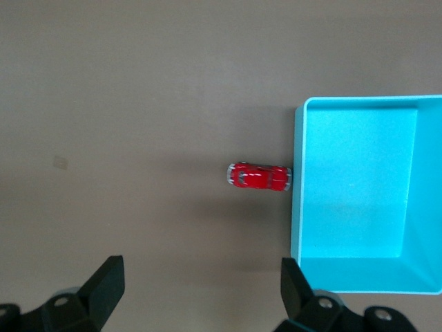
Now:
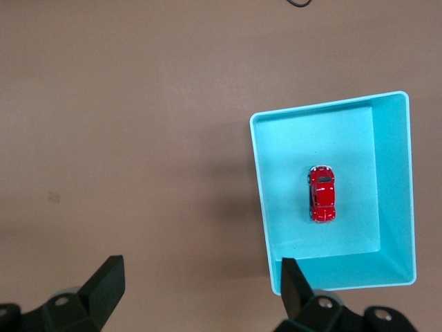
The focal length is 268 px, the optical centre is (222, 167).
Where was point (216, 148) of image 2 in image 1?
[251, 131]
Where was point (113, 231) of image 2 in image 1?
[124, 208]
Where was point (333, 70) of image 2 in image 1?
[386, 66]
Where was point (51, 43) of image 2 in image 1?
out of view
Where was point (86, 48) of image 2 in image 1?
[121, 0]
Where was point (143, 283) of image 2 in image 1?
[149, 267]
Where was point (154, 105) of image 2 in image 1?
[190, 75]
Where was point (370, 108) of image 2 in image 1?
[415, 110]
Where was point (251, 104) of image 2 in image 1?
[295, 89]
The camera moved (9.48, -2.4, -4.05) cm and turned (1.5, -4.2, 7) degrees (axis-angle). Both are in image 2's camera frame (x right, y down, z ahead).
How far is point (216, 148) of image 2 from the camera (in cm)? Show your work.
Match in image 1: (251, 131)
Lens distortion: small
Corrected for the turn = (251, 131) rotated by (-1.5, 4.2, -7) degrees = (267, 133)
Parallax in x = 267 - 216 = 51 px
Pixels from centre = 267 - 222 = 45 px
Depth = (focal length × move right - pixels from centre × move ahead) / parallax = (268 × 9.48 - 45 × (-4.05)) / 51 = (2540.64 - (-182.25)) / 51 = 2722.89 / 51 = 53.4 cm
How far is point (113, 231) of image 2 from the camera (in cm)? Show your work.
Match in image 1: (124, 208)
Lens distortion: small
Corrected for the turn = (124, 208) rotated by (-1.5, 4.2, -7) degrees = (151, 224)
Parallax in x = 151 - 113 = 38 px
Pixels from centre = 151 - 222 = -71 px
Depth = (focal length × move right - pixels from centre × move ahead) / parallax = (268 × 9.48 - (-71) × (-4.05)) / 38 = (2540.64 - 287.55) / 38 = 2253.09 / 38 = 59.3 cm
